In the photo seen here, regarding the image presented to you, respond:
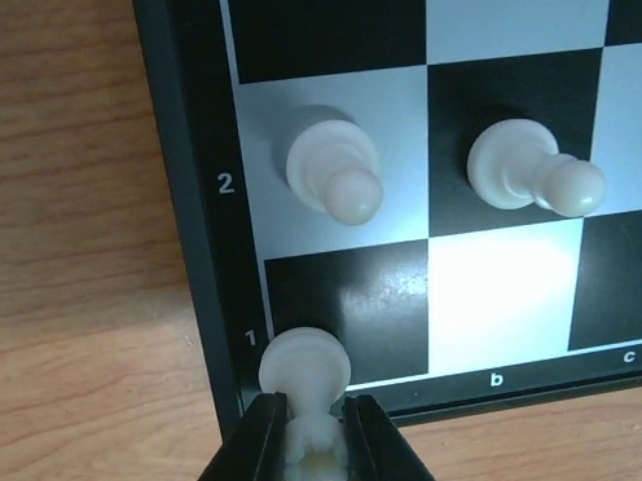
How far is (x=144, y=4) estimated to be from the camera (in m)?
0.08

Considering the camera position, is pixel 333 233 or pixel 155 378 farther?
pixel 155 378

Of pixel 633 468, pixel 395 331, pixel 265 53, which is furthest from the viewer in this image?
pixel 633 468

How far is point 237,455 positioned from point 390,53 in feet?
0.22

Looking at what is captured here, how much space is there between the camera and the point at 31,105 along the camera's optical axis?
0.307ft

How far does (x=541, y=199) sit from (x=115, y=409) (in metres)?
0.10

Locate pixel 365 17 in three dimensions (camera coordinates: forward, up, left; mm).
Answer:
(81, 36, -7)

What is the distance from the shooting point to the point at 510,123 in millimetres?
88

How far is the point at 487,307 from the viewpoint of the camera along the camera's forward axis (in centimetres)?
10.5

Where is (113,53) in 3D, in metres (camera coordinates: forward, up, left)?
(0.092, 0.035, 0.038)

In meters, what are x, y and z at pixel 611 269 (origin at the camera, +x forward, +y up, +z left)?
(0.106, -0.006, -0.060)

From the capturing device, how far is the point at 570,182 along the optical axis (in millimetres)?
74

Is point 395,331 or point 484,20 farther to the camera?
point 395,331

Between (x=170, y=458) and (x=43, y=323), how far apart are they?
0.05m

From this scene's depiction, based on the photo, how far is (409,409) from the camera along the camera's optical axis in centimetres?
11.2

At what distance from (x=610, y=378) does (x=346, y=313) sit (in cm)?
6.6

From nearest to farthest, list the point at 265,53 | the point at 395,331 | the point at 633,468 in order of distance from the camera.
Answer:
the point at 265,53 < the point at 395,331 < the point at 633,468

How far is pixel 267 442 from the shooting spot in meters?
0.07

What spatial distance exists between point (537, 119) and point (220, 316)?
6.9 centimetres

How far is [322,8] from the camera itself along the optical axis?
80 millimetres

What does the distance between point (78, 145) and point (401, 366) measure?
0.08 metres

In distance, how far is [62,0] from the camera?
8.8 cm

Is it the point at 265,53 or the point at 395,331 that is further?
the point at 395,331
